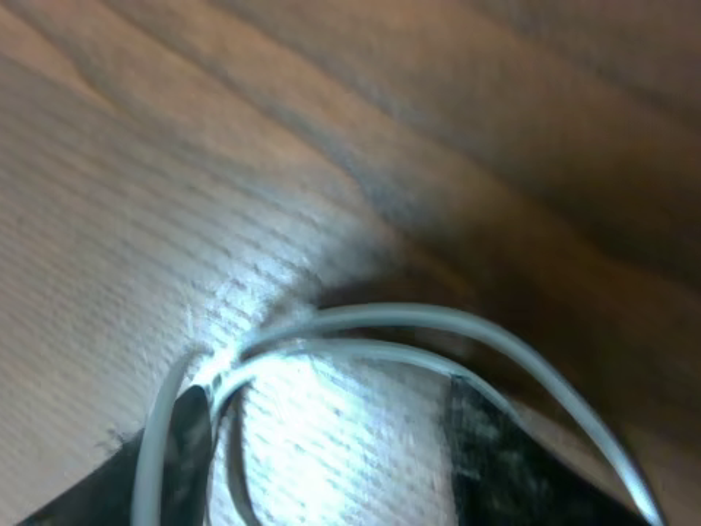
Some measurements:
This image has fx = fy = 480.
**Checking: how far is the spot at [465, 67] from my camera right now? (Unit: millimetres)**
97 mm.

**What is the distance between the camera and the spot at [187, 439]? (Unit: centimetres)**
8 cm.

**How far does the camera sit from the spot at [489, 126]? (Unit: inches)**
4 in.

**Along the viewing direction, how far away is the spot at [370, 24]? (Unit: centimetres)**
10 cm.

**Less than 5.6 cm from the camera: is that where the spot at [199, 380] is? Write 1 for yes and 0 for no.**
0

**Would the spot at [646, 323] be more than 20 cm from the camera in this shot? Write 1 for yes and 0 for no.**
0

